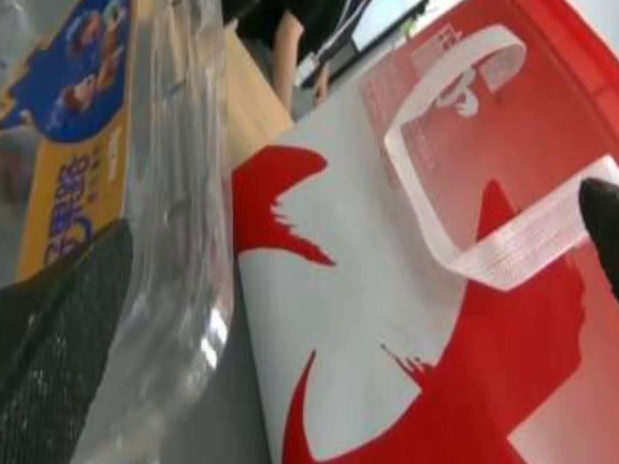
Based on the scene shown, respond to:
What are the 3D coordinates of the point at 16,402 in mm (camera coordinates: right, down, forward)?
(-42, 18, 79)

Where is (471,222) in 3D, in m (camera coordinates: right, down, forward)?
(0.098, -0.005, 0.327)

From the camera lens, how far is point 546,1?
35.5cm

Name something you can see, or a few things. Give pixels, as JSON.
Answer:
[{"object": "lid", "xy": [76, 132]}]

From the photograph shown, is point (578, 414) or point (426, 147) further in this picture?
point (426, 147)

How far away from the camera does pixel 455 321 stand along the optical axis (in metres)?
0.32

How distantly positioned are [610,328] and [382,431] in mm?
132

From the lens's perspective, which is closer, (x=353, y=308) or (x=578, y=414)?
(x=578, y=414)

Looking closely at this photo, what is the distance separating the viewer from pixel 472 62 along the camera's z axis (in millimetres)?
359

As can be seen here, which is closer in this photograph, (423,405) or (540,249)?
(540,249)

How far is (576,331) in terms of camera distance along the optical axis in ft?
0.95

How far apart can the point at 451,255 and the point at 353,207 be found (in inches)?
4.02

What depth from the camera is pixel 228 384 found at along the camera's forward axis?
1.182 feet

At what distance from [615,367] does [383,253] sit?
13.9 centimetres

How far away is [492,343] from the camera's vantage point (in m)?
0.31

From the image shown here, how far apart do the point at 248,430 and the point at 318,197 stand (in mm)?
133

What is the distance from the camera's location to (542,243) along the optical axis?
0.27 meters

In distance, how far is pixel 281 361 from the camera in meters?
0.38
